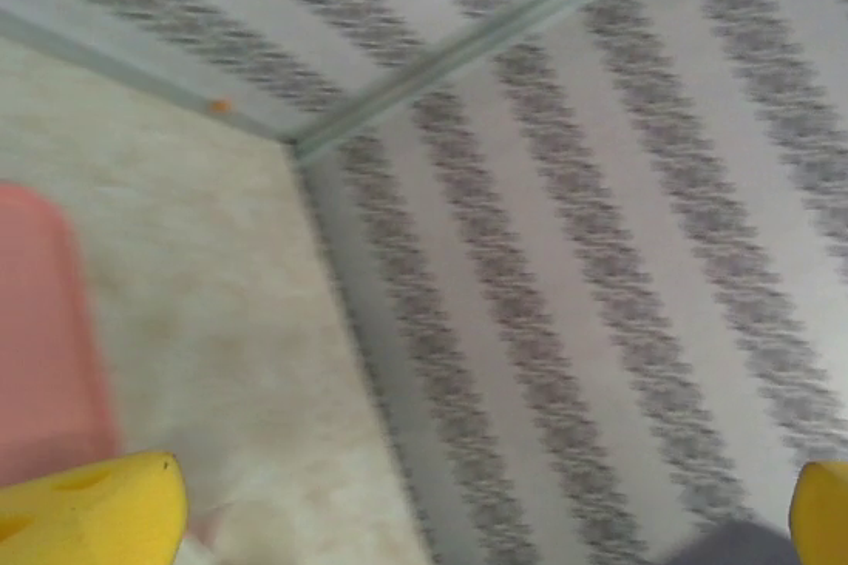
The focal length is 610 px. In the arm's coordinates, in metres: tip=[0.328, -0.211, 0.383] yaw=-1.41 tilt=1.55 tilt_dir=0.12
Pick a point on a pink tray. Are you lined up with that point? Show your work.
Pink tray: pixel (56, 419)
Where the gripper would land if lowered vertically: left of the picture
Error right in the picture ≈ 0.038 m
Error up in the picture ≈ 0.240 m
Picture right, in the arm's axes = (cos(yaw), sin(yaw)) = (cos(-1.41), sin(-1.41)) = (0.160, -0.987)
Picture up, in the arm's axes = (-sin(yaw), cos(yaw)) = (0.987, 0.160)
Move = error right × picture right + error up × picture up = 0.038 × (0.160, -0.987) + 0.240 × (0.987, 0.160) = (0.243, 0.001) m
New position = tip + move = (0.328, -0.211) + (0.243, 0.001) = (0.571, -0.210) m
Length of the move = √(0.243² + 0.001²) = 0.243 m
Lined up (within 0.02 m)? 0.243 ≥ 0.02, so no
